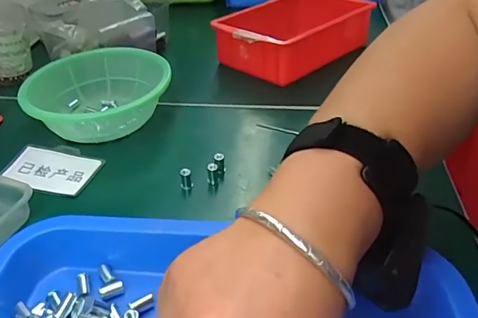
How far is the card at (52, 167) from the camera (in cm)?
44.2
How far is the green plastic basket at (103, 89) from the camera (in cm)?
51.3
